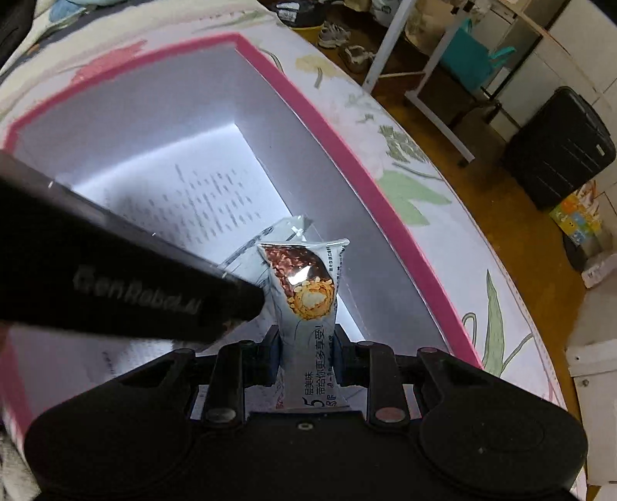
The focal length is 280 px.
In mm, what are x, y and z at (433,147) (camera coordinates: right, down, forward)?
(497, -457, 941)

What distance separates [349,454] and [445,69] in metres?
1.318

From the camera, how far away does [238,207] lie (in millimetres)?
244

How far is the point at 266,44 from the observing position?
0.349 metres

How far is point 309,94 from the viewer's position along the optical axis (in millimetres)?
312

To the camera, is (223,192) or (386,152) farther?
(386,152)

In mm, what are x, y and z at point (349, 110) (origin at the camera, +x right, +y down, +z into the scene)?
(58, -195, 314)

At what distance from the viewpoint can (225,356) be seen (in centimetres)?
8.7

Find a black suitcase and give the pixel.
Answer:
(559, 150)

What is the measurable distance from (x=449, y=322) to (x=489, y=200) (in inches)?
41.89

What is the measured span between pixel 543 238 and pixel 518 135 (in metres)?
0.468

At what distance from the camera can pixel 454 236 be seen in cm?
28.0

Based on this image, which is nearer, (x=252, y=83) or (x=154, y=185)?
(x=252, y=83)

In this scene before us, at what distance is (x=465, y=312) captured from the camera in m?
0.247

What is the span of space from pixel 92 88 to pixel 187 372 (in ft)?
0.718

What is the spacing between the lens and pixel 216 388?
0.068 meters

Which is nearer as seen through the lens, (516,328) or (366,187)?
(366,187)

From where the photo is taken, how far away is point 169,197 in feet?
0.773
